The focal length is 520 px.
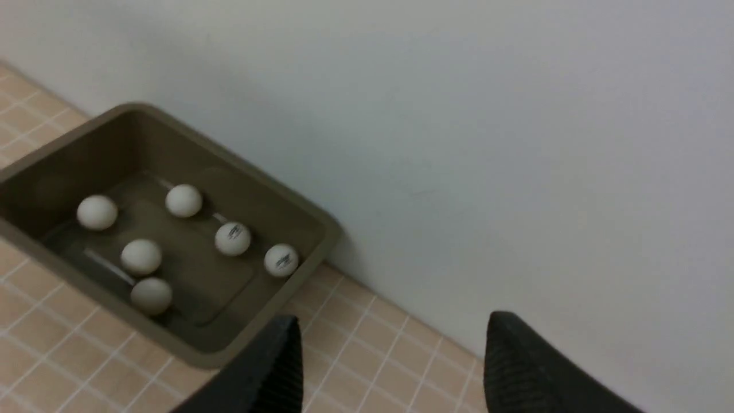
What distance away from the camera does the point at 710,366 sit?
46.9 cm

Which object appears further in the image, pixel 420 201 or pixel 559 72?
pixel 420 201

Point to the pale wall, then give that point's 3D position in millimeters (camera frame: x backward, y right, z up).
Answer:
(516, 143), at (-417, 111, 59)

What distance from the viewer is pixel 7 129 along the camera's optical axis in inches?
25.60

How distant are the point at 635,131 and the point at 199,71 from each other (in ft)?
1.372

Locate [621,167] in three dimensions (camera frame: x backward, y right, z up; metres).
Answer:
(-0.388, 0.181, 0.036)

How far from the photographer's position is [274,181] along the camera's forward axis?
59.9 cm

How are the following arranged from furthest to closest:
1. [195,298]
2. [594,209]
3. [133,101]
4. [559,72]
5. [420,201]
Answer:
[133,101]
[195,298]
[420,201]
[594,209]
[559,72]

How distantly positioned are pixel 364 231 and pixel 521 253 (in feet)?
0.582

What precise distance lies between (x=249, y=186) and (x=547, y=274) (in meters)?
0.342

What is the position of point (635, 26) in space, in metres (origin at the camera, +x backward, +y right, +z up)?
(-0.324, 0.159, 0.118)

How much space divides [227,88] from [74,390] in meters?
0.326

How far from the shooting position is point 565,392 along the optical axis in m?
0.081

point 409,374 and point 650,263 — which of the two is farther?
point 409,374

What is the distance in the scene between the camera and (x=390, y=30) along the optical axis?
408 millimetres

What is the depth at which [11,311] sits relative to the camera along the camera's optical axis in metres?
0.514

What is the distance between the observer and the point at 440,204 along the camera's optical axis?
502 millimetres

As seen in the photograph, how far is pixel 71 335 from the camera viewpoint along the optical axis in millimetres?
515
